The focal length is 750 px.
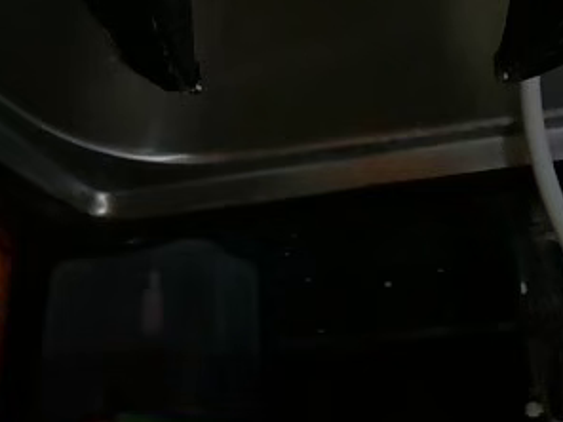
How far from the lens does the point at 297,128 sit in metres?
0.463

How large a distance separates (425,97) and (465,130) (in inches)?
1.19

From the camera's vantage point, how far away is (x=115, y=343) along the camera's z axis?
47.4cm

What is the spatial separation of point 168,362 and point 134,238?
0.281 feet

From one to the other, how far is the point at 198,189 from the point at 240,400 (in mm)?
133

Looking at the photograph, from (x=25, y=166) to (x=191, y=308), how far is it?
132 millimetres

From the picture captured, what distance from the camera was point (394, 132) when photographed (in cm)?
44.4

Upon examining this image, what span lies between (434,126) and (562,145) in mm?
71

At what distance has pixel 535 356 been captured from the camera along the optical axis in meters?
0.394

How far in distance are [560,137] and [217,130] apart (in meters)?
0.202

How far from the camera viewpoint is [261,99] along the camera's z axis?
46.8 cm

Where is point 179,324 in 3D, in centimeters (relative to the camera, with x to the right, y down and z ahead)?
(-6.2, 6.9, 46.9)

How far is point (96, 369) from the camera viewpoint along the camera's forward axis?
18.59 inches

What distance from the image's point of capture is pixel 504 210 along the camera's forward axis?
1.458ft

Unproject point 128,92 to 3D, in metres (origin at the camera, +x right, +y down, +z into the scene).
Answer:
(-0.091, -0.071, 0.449)

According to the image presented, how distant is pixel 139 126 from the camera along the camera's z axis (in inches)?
18.02

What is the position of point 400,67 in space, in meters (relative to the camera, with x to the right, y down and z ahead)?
(0.070, -0.085, 0.443)

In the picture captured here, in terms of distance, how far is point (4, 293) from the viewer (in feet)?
1.482
